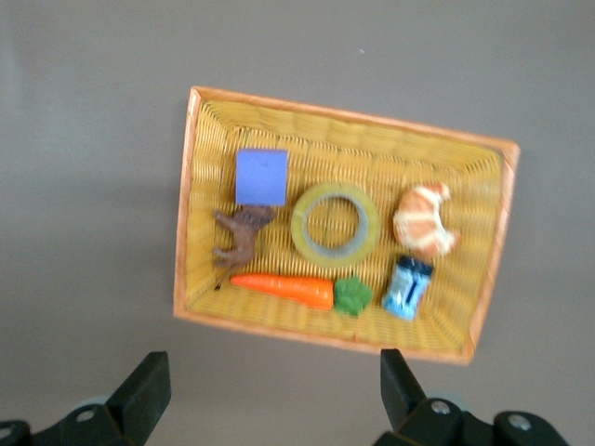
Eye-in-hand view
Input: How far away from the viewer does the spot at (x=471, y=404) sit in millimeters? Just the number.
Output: 521
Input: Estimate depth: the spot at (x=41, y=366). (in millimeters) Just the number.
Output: 511
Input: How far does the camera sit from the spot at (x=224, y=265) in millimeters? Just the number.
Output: 480
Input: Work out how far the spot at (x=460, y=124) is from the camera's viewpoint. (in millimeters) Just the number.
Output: 469
